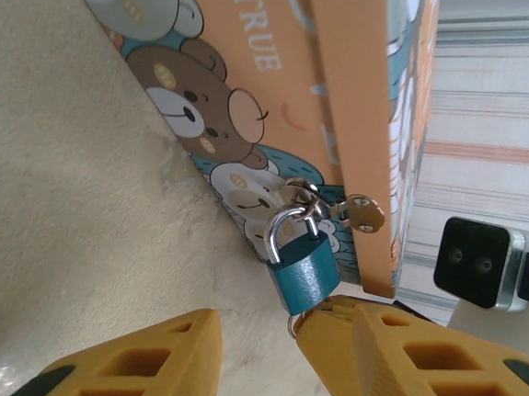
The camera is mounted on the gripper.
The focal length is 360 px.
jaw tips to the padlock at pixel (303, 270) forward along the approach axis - 3 centimeters
